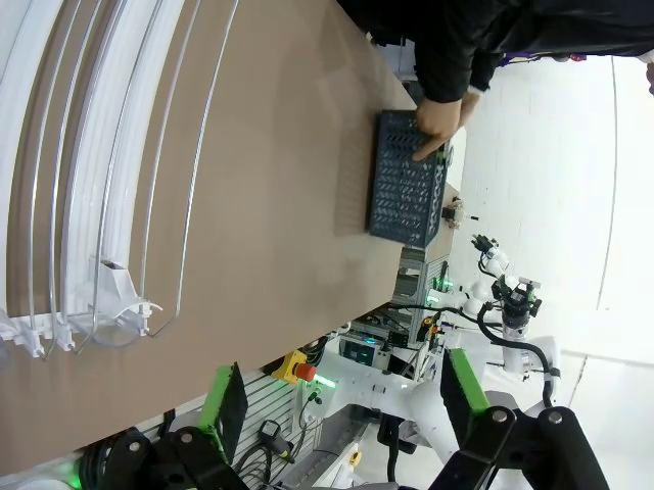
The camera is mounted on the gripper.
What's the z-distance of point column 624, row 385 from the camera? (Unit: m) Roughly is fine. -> Approx. 3.33 metres.
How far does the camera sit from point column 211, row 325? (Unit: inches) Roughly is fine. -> Approx. 16 inches.
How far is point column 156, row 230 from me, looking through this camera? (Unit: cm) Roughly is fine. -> Approx. 32 centimetres.
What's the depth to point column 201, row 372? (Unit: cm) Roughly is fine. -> Approx. 41 centimetres.
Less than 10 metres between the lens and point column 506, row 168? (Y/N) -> Y.
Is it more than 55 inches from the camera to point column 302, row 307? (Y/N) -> N.
